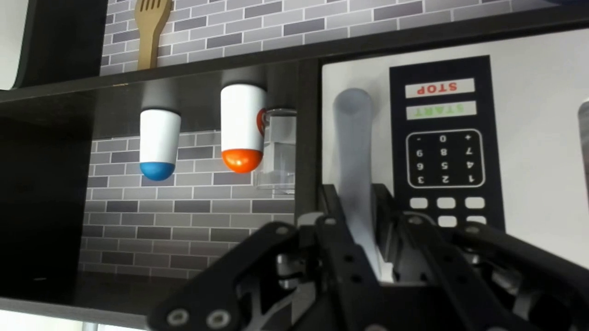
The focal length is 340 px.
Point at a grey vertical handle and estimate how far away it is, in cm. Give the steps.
Pixel: (353, 133)
Endpoints: (335, 185), (371, 183)
Apparent size = sqrt((371 - 335)^2 + (185 - 183)^2) = 36 px
Physical size ≈ 1.7 cm
Depth = focal length * physical size / apparent size = 340 * 1.7 / 36 = 16.1 cm
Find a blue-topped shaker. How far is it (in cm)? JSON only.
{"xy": [159, 138], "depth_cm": 29.7}
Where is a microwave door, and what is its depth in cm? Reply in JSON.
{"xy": [538, 120], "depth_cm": 16.7}
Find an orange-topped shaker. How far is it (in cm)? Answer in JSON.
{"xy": [242, 120], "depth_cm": 23.9}
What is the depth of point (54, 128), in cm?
36.1
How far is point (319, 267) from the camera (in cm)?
12.0
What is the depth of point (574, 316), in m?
0.091
